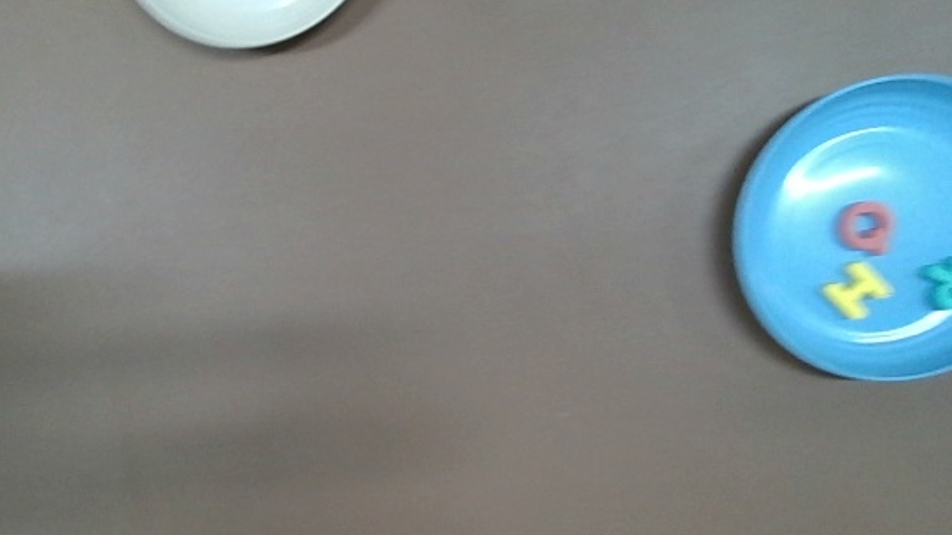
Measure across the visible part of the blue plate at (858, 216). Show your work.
Actual size ≈ 19.2 cm
Edges: (856, 85), (856, 378)
Size in pixels = 378 - 85 = 293 px
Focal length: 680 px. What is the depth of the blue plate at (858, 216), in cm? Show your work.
Depth = focal length · actual size / size in pixels = 680 · 19.2 / 293 = 44.6 cm
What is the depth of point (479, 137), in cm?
48.3
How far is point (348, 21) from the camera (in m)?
0.484
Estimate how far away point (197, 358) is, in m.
0.523
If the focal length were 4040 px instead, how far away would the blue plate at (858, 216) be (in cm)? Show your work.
Depth = focal length · actual size / size in pixels = 4040 · 19.2 / 293 = 264.7 cm
